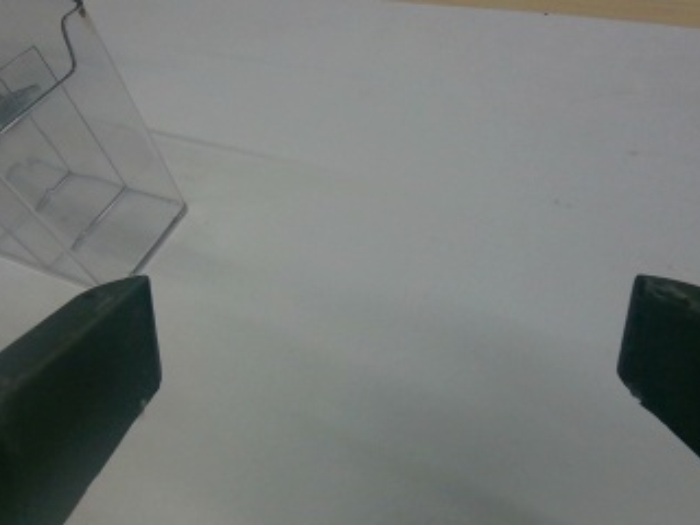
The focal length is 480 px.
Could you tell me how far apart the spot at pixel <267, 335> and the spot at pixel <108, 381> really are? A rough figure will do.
12 centimetres.
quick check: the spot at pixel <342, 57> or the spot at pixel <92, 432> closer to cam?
The spot at pixel <92, 432>.
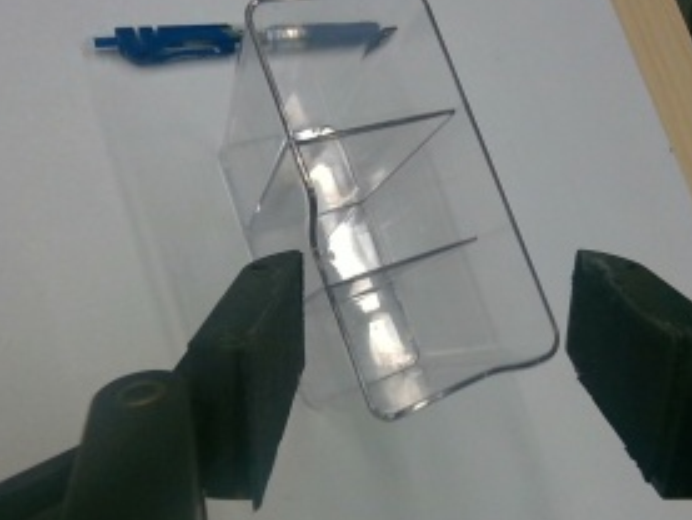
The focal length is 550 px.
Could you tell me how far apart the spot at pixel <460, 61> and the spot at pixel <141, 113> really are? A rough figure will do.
17 centimetres.
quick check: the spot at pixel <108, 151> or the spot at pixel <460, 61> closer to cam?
The spot at pixel <108, 151>.
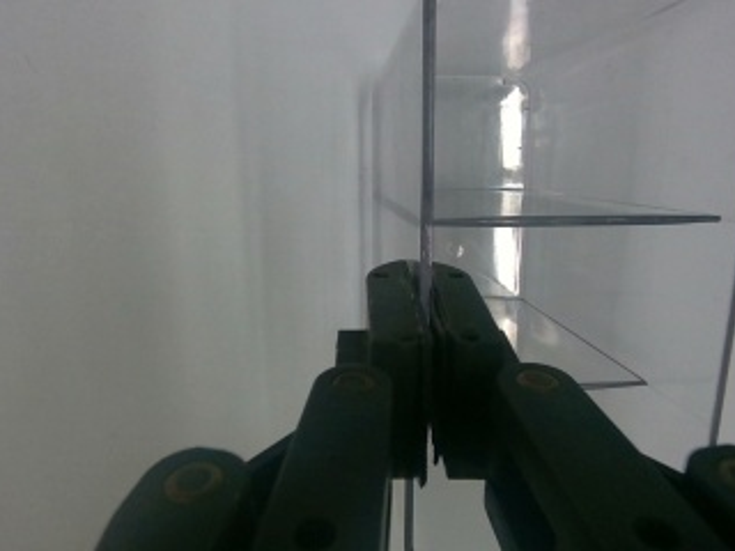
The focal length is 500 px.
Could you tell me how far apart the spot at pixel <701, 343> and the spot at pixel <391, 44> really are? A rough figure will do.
18 centimetres.
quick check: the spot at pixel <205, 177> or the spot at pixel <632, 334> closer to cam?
The spot at pixel <205, 177>.
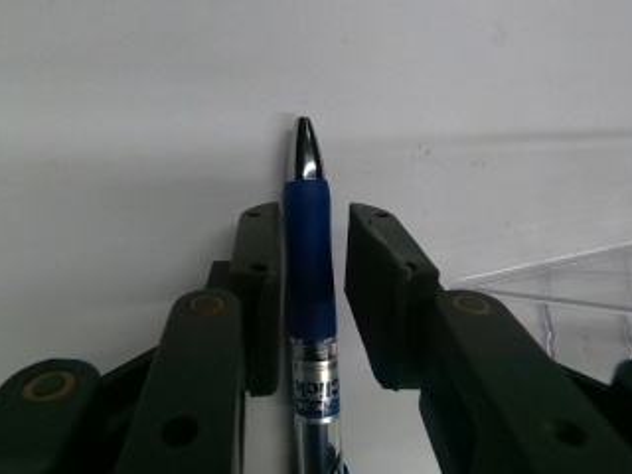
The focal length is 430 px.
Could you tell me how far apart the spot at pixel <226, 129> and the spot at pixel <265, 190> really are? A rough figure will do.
2 centimetres.
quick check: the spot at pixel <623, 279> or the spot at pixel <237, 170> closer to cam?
The spot at pixel <237, 170>.
